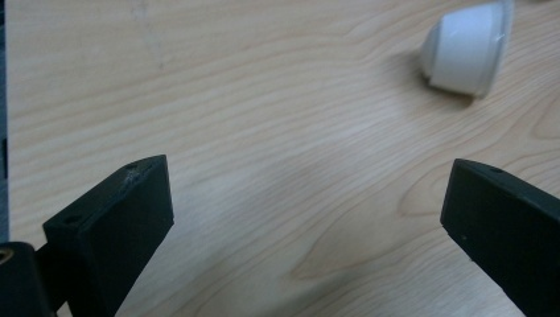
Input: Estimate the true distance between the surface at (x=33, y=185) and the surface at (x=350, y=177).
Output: Approx. 15 cm.
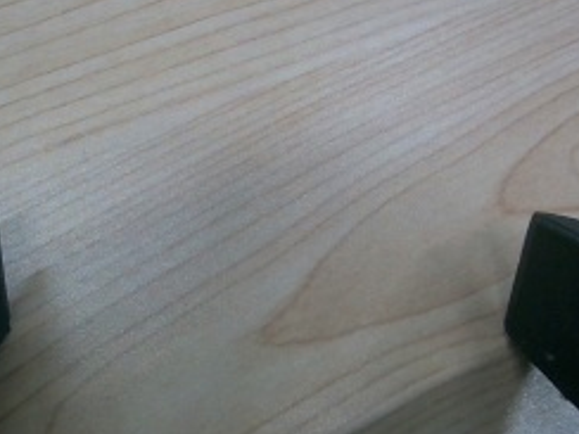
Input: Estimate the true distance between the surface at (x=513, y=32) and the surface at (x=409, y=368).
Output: Approx. 9 cm.
